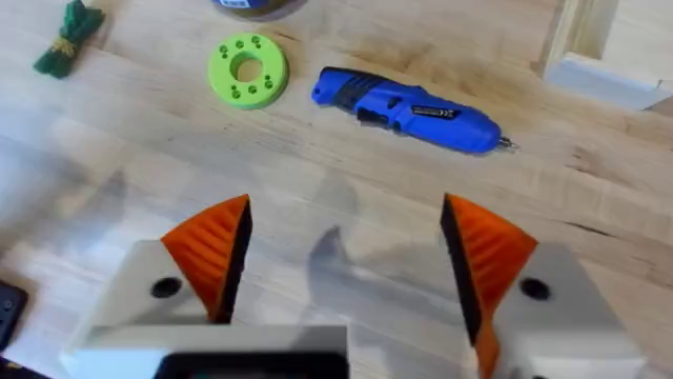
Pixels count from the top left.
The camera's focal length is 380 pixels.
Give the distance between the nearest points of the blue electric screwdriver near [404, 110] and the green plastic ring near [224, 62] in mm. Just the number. 36
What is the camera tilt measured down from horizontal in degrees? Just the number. 82
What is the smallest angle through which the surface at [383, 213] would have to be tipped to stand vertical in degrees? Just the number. 90
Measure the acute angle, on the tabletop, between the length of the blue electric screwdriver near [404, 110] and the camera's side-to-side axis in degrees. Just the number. 23
